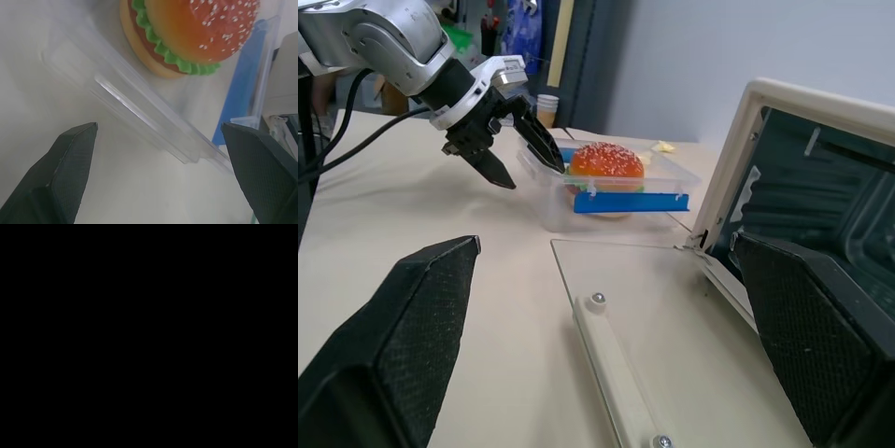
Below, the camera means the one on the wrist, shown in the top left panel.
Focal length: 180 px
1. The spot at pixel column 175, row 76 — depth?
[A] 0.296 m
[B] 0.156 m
B
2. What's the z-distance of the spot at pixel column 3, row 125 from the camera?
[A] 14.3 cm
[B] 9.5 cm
B
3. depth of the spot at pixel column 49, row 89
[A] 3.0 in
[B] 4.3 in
B
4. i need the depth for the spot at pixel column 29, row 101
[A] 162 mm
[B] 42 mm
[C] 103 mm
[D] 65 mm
C
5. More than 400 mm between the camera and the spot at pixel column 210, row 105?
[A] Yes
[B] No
B
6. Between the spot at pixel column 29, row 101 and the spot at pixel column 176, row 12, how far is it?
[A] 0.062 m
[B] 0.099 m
B
